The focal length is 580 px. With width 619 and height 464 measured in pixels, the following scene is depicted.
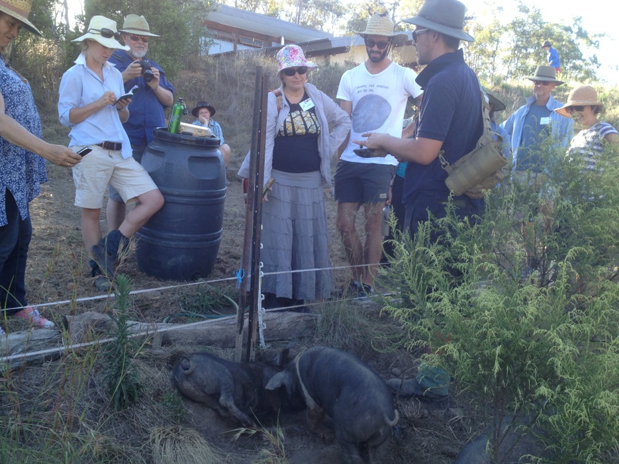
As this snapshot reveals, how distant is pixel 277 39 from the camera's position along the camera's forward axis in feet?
87.5

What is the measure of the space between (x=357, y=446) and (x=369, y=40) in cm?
335

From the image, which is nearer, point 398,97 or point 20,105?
point 20,105

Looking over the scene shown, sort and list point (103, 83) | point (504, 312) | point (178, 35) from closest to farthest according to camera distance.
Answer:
point (504, 312) < point (103, 83) < point (178, 35)

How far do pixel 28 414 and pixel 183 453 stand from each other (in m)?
0.79

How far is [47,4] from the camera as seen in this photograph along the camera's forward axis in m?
10.6

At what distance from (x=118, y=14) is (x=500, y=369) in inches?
407

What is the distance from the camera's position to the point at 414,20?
3.32 meters

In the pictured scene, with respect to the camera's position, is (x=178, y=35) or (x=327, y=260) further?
(x=178, y=35)

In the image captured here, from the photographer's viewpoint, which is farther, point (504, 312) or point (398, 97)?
point (398, 97)

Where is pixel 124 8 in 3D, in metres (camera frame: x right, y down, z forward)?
(-3.37, -4.07, 10.61)

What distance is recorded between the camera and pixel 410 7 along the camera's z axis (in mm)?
31209

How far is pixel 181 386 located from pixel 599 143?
3.72 m

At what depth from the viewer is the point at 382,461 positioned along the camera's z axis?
9.85 feet

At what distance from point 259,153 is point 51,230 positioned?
3469mm

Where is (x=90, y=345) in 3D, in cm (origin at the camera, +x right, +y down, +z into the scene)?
(-95, 49, 253)

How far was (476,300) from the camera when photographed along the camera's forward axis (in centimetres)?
227

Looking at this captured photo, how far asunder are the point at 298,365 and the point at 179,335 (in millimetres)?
939

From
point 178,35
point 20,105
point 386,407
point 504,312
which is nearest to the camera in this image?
point 504,312

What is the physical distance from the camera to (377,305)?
4.25m

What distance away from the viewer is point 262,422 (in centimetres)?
332

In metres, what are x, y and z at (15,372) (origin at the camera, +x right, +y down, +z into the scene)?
(-1.53, 0.73, 3.03)

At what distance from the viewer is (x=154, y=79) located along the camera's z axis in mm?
5133
